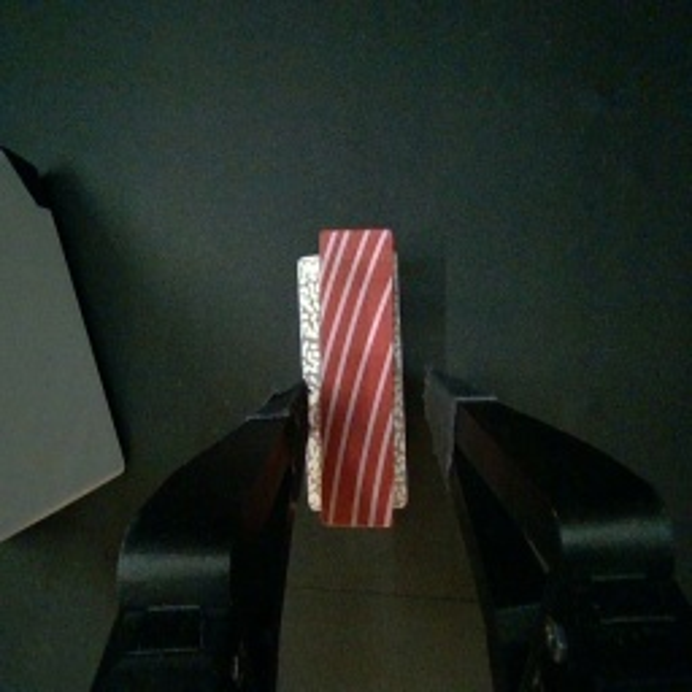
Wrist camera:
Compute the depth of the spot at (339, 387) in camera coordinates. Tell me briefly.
The distance from the camera to the spot at (339, 387) is 5.3 inches.
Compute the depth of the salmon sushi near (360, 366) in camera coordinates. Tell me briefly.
The distance from the camera to the salmon sushi near (360, 366) is 5.3 inches.
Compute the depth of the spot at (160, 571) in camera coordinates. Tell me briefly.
The distance from the camera to the spot at (160, 571) is 2.7 inches.
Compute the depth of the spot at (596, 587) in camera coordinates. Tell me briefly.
The distance from the camera to the spot at (596, 587) is 2.8 inches.
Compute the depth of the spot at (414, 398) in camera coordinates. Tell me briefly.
The distance from the camera to the spot at (414, 398) is 6.7 inches.
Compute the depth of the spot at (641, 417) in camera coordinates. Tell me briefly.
The distance from the camera to the spot at (641, 417) is 6.4 inches.
